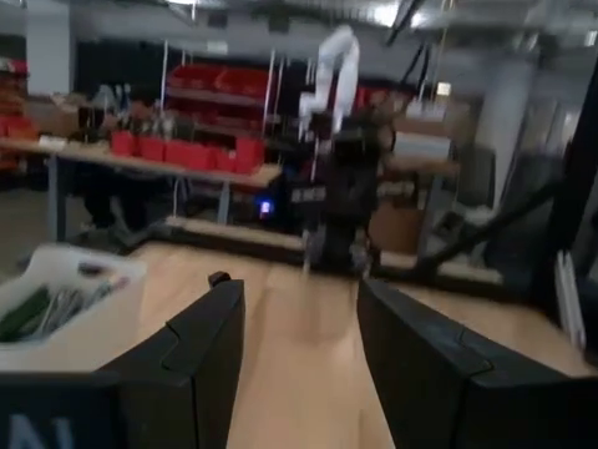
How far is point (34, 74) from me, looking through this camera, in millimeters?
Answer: 4171 mm
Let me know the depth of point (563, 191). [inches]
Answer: 28 in
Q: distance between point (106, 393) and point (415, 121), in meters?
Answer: 2.50 m
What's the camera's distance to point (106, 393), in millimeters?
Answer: 33 mm
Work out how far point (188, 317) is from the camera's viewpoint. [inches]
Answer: 3 in
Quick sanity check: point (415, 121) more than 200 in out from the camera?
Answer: no
